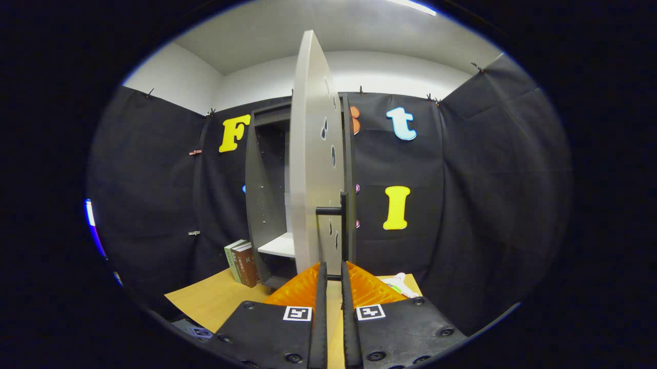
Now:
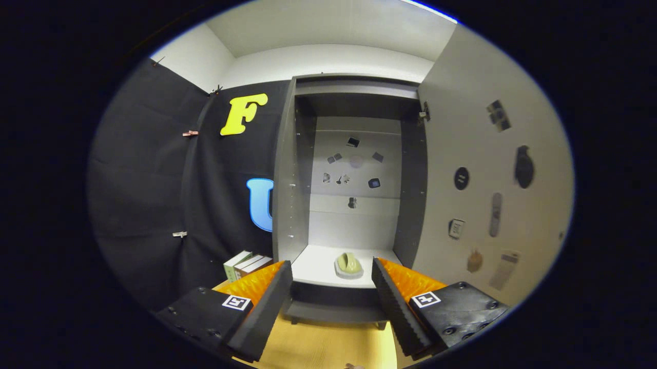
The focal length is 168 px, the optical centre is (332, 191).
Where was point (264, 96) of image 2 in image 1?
[248, 117]
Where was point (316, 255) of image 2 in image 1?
[287, 238]
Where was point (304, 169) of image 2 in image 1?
[276, 175]
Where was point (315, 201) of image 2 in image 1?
[287, 197]
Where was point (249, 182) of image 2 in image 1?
[243, 187]
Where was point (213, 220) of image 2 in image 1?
[220, 218]
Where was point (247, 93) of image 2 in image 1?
[235, 114]
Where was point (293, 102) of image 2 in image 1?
[254, 131]
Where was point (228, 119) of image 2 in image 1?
[223, 138]
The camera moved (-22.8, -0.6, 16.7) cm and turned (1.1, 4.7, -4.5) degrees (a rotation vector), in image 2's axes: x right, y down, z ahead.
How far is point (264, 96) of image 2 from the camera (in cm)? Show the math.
Match in image 1: (248, 117)
Lens distortion: too large to triangulate
Depth by eye ≈ 72.4 cm
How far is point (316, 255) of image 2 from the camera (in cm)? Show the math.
Match in image 1: (287, 238)
Lens distortion: too large to triangulate
Depth by eye ≈ 52.7 cm
